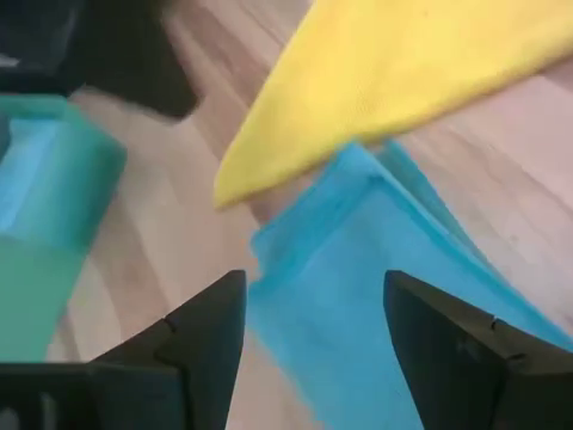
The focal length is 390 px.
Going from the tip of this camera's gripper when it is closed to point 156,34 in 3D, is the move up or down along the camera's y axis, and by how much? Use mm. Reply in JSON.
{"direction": "up", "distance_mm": 69}

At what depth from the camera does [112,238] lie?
31.4cm

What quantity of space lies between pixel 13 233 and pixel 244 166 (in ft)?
0.617

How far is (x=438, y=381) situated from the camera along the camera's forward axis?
0.077m

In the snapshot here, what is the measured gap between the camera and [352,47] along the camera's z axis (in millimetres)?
261

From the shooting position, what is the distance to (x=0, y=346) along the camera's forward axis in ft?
1.007

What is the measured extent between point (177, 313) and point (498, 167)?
0.615 ft

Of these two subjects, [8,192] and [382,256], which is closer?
[382,256]

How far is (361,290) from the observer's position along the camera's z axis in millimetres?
178

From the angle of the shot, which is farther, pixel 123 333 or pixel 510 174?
pixel 123 333

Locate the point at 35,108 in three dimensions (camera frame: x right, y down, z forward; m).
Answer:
(-0.211, -0.090, 0.318)

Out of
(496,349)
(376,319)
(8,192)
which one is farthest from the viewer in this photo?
(8,192)

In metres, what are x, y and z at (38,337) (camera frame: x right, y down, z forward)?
(-0.203, 0.100, 0.309)

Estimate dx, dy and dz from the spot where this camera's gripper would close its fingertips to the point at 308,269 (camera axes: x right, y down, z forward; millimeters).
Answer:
(3, 8, 84)

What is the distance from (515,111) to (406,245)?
3.96 inches

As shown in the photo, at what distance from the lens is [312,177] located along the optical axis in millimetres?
250

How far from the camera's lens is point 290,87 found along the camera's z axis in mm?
271

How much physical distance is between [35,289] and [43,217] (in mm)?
64

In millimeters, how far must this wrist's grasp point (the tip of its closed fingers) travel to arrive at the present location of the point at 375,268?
77

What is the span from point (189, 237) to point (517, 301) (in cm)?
20.4

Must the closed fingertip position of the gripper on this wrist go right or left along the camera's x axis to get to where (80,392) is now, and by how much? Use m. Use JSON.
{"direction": "left", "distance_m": 0.027}

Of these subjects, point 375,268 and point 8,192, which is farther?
point 8,192

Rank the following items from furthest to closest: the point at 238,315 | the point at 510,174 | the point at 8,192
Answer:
the point at 8,192
the point at 510,174
the point at 238,315

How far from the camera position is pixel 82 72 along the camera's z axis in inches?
4.34

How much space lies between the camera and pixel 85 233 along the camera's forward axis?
320 millimetres

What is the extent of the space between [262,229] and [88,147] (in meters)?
0.167

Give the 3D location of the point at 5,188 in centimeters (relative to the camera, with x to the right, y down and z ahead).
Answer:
(-23.9, -2.3, 32.1)
